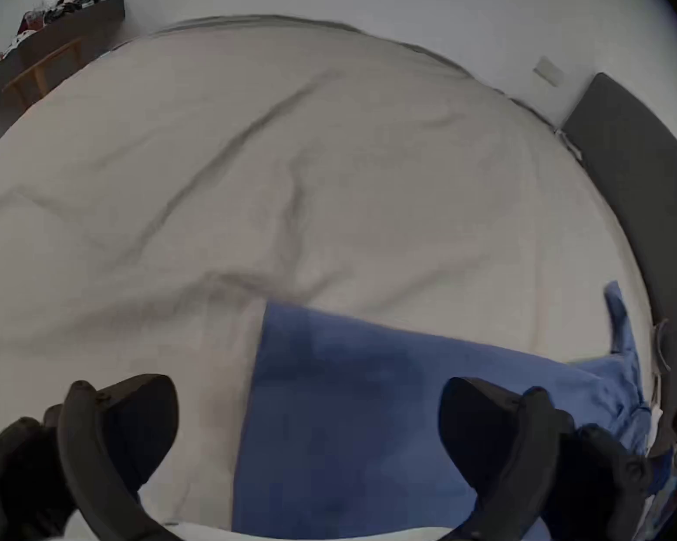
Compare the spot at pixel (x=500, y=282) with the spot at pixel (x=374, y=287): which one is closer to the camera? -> The spot at pixel (x=374, y=287)
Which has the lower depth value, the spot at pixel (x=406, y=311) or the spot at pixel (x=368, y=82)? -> The spot at pixel (x=406, y=311)
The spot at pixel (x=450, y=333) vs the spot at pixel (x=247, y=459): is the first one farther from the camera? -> Yes
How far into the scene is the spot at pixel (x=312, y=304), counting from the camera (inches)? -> 5.5 in
